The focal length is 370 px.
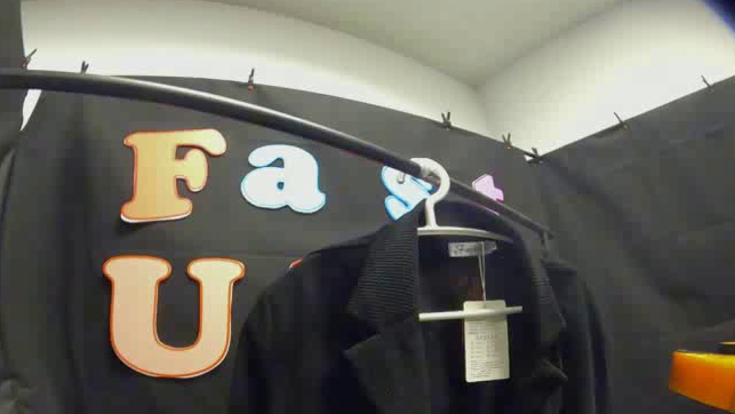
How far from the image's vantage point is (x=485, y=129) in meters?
2.244

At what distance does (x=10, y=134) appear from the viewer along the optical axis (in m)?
0.605

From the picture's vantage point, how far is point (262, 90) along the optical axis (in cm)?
106.6

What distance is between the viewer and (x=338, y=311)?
34.6 centimetres

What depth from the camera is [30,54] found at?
0.626m

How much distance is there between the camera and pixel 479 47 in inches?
84.63

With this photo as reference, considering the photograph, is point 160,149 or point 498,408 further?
point 160,149

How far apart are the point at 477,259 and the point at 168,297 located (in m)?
0.661

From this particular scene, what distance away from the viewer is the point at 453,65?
2300 mm

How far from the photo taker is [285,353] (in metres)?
0.329

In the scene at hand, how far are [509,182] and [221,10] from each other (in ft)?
5.196

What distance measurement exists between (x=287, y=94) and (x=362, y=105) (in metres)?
0.255

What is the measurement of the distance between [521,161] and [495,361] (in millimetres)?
1344

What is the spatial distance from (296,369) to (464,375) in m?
0.169

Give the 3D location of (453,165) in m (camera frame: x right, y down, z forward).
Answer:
(0.301, -0.172, 1.252)

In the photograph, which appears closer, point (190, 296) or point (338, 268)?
point (338, 268)

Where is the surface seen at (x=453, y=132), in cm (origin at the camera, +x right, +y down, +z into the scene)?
(33.2, -33.0, 134.9)

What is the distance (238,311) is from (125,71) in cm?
97.7

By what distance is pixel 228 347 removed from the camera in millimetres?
700

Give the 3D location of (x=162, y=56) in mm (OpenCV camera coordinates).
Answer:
(-747, -740, 1198)

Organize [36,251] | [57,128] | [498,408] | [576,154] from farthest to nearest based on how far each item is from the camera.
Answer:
1. [576,154]
2. [57,128]
3. [36,251]
4. [498,408]

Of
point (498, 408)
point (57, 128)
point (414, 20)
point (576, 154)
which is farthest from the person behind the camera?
point (414, 20)

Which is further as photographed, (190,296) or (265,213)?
(265,213)
